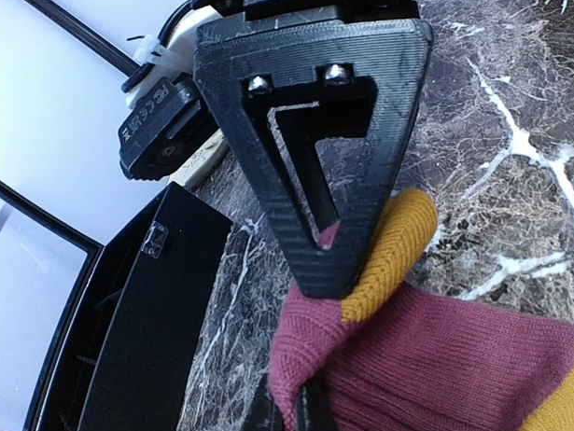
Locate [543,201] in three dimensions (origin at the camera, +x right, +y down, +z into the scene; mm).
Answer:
(114, -6, 111)

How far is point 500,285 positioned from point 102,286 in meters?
0.461

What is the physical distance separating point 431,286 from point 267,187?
94mm

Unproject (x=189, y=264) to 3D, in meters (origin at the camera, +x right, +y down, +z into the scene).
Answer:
(-0.087, 0.043, 0.272)

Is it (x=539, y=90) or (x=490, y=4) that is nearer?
(x=539, y=90)

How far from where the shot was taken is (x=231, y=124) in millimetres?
86

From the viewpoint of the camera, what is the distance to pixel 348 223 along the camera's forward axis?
0.287ft

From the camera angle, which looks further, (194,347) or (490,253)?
(194,347)

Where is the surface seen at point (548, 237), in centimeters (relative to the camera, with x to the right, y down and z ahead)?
(10.8, 0.9, 10.2)

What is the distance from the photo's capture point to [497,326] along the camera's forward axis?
9.4cm

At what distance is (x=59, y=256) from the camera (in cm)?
39.8

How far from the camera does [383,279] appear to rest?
0.094 meters

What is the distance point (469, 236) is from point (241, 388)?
0.530 feet

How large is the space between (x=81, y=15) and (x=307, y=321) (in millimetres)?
884

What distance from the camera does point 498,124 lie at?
148 millimetres

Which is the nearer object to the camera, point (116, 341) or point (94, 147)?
point (116, 341)

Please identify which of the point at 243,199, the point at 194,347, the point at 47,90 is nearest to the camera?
the point at 194,347

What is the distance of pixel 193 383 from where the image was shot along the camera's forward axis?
223mm

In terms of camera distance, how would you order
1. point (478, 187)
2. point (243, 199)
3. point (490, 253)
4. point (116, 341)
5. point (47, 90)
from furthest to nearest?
point (47, 90), point (243, 199), point (116, 341), point (478, 187), point (490, 253)

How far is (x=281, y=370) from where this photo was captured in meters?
0.083

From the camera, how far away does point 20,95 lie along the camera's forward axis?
46.2 centimetres

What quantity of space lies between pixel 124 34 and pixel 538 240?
852 mm

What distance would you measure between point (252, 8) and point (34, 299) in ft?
1.584
